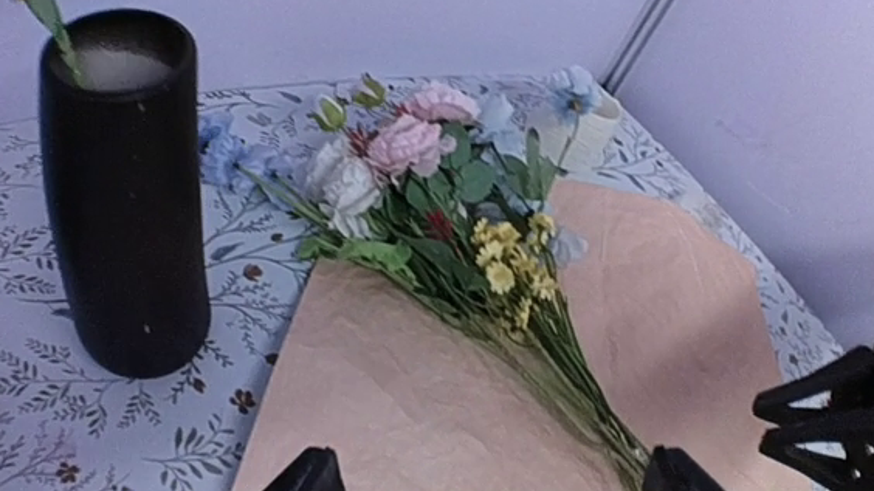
For the black vase to have a larger x coordinate than the green leaf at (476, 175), which way must the x-axis increase across the image: left or right?
Options: left | right
left
Suppose this picture is shown in an ordinary, unmirrored preview. Does the green leaf appear on the right or left side of the black vase?
Options: right | left
right
